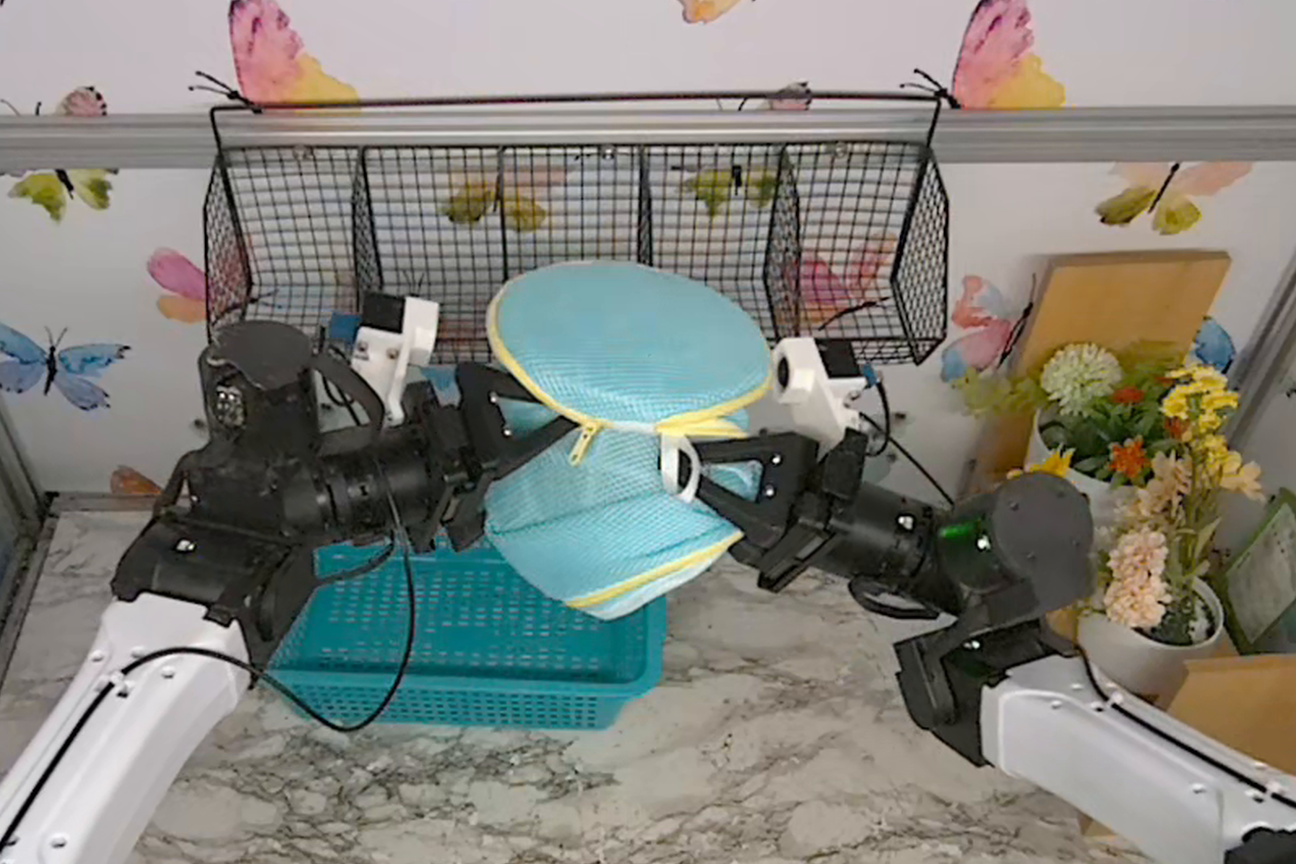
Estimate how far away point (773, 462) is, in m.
0.687
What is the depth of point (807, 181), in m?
0.965
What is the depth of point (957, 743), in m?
0.689
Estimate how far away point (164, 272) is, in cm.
107.3
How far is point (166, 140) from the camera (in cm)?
93.9
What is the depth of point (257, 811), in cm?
101.3
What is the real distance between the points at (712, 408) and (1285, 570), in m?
0.738
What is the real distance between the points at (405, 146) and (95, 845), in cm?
64.3
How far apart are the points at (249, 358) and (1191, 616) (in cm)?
76.4
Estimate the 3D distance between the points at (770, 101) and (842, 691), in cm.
49.7
